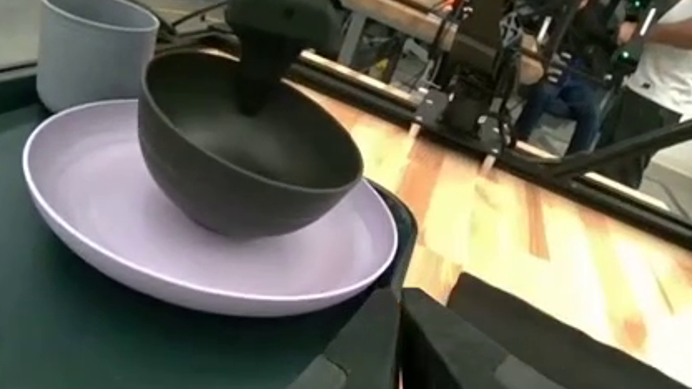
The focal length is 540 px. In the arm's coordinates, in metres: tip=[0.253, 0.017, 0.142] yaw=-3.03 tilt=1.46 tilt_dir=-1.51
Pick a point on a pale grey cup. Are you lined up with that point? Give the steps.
Pale grey cup: pixel (95, 44)
Going straight down, the gripper lands: below the image
Offset right in the image ≈ -0.193 m
Offset up in the image ≈ 0.327 m
Image right, in the arm's axes = (cos(yaw), sin(yaw)) = (cos(-3.03), sin(-3.03)) = (-0.994, -0.111)
Image up, in the arm's axes = (-sin(yaw), cos(yaw)) = (0.111, -0.994)
Move = offset right × image right + offset up × image up = -0.193 × (-0.994, -0.111) + 0.327 × (0.111, -0.994) = (0.228, -0.304) m
Goal = tip + move = (0.253, 0.017) + (0.228, -0.304) = (0.481, -0.287) m
Distance to move = √(0.228² + (-0.304)²) = 0.380 m
Lined up (within 0.02 m)? 0.380 ≥ 0.02, so no
